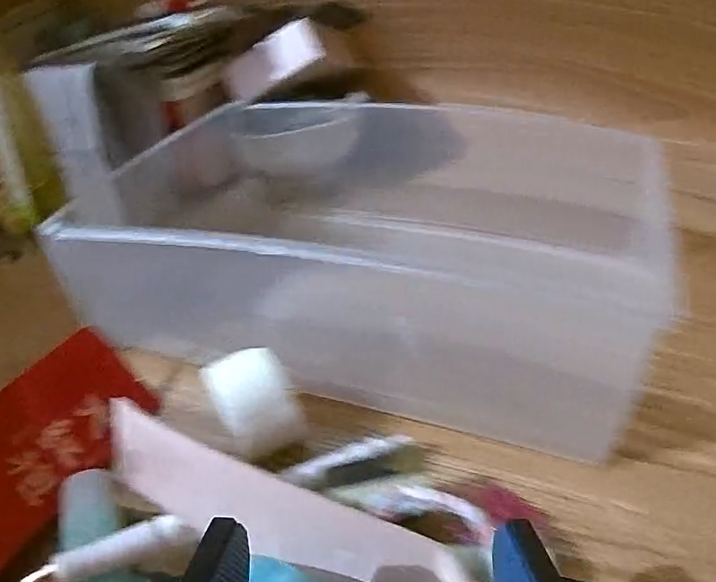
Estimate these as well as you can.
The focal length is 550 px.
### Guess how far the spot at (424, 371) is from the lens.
0.190 meters

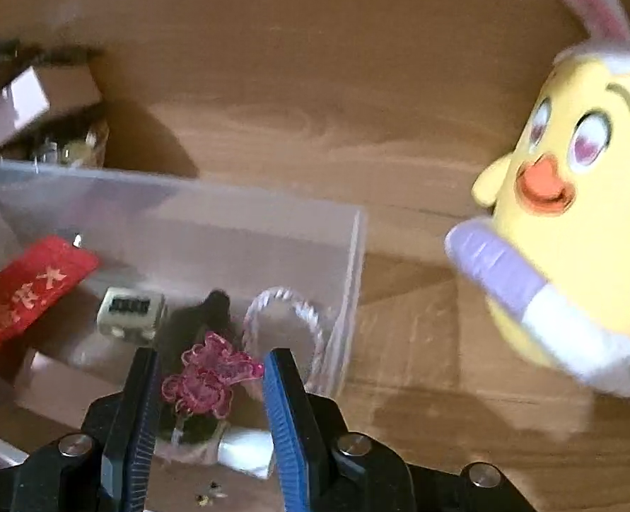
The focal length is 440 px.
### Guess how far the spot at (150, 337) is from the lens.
0.216 meters

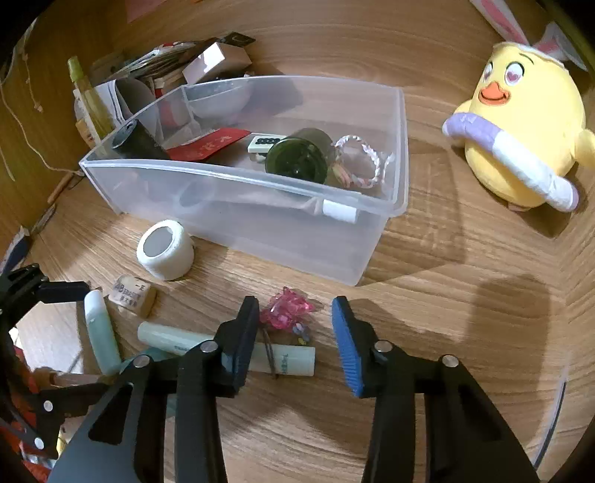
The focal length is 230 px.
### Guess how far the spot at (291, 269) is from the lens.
0.145 meters

